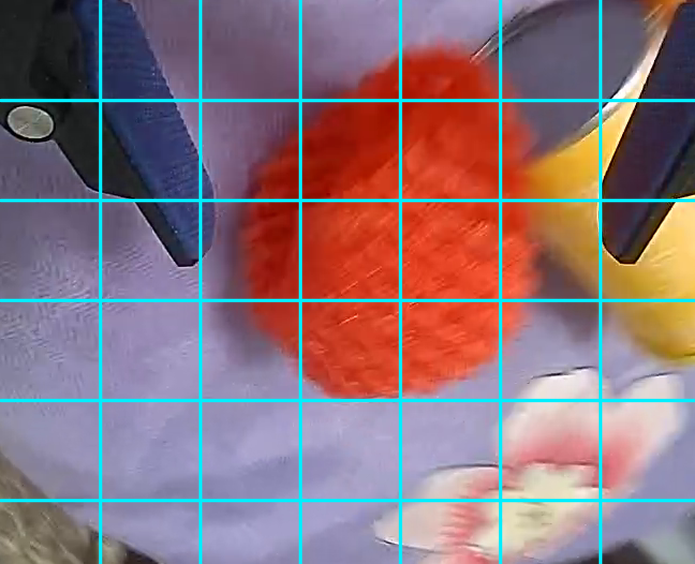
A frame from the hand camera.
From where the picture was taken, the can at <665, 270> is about 7 in away.
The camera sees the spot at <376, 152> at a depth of 5 in.
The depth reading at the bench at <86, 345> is 7 in.
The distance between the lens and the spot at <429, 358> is 5 in.
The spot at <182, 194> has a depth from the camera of 4 in.
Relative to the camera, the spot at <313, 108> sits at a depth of 7 in.
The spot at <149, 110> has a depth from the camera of 4 in.
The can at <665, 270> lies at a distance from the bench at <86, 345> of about 6 in.
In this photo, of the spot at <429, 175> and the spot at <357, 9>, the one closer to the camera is the spot at <429, 175>.
